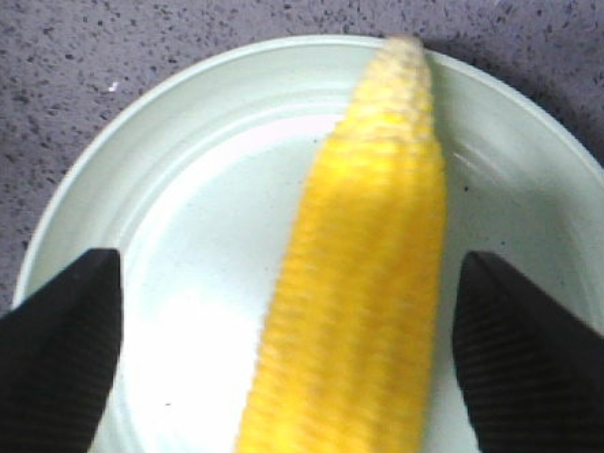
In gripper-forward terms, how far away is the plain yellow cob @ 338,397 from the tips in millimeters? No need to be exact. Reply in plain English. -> Around 32 mm forward.
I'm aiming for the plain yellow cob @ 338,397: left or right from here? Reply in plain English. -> Right.
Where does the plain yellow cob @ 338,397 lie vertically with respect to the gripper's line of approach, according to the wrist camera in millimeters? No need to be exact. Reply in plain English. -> 52 mm down.
